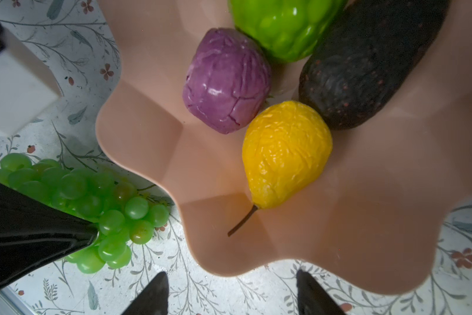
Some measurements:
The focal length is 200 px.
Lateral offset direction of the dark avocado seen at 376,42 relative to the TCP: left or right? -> Hmm, right.
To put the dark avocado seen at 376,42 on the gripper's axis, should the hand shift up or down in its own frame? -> The gripper should go up.
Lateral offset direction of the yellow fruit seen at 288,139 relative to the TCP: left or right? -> Hmm, right.
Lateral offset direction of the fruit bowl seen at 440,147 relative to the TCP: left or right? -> Hmm, right.
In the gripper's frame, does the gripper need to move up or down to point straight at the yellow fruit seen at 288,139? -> It's up in the gripper's frame.
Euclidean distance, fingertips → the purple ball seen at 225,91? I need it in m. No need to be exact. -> 0.09 m in a straight line.
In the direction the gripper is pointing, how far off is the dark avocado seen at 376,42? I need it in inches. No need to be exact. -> 2 in or so.
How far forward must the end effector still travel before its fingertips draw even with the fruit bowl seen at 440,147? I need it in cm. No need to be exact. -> Looks like 5 cm.
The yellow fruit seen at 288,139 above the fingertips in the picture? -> Yes.
